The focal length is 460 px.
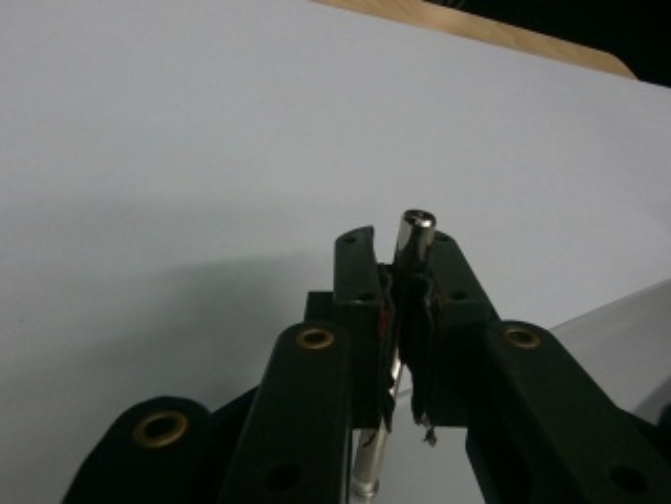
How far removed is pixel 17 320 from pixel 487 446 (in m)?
0.100

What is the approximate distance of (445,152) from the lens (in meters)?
0.215

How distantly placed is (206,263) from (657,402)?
7.56 inches

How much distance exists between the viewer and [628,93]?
0.407m

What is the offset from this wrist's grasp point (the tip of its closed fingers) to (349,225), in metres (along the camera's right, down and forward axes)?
(-0.008, -0.011, 0.051)

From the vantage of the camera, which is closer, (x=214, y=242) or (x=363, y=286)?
(x=363, y=286)

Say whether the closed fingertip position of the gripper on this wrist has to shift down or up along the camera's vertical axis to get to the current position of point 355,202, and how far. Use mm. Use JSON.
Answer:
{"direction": "up", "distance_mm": 20}

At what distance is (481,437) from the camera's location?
0.072 m

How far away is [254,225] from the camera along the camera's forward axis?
0.144m

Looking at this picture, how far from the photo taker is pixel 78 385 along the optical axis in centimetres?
10.0

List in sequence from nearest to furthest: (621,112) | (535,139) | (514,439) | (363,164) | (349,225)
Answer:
(514,439), (349,225), (363,164), (535,139), (621,112)

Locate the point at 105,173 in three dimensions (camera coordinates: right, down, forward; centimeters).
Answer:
(-6.5, -2.2, 13.0)

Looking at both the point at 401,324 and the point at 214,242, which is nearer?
the point at 401,324

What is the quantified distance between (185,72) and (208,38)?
2.5 centimetres

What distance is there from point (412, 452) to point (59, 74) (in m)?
0.152

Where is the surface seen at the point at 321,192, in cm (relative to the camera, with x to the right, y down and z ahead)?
(-0.5, -2.2, 16.5)

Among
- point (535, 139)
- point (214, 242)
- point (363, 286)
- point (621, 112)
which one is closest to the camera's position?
point (363, 286)

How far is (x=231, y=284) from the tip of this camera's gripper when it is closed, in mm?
47

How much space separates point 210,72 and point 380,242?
0.296ft

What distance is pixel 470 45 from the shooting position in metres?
0.300

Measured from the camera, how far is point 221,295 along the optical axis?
0.415 feet

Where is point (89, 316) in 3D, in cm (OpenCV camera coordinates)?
(-5.8, 1.5, 10.9)

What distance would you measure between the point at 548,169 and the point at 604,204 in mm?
44

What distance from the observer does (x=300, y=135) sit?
0.577 ft

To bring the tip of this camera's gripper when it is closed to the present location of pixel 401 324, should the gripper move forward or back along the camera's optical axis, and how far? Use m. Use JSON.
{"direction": "back", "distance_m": 0.021}

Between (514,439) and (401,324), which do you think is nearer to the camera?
(514,439)

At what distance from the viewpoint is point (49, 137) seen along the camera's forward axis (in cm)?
12.9
